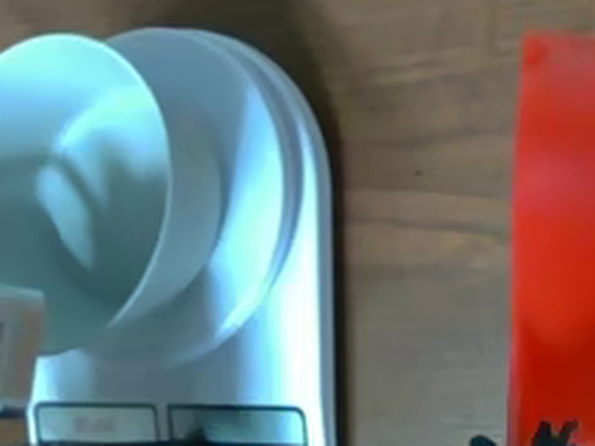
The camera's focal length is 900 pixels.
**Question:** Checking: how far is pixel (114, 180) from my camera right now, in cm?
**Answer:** roughly 40.0 centimetres

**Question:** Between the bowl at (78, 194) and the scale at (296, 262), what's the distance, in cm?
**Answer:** roughly 10.4 centimetres

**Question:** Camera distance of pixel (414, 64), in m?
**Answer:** roughly 0.371 metres

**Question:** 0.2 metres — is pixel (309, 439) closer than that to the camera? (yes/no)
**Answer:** no

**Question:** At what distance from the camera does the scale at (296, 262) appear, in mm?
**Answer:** roughly 367 millimetres

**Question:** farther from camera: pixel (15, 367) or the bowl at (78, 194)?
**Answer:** the bowl at (78, 194)

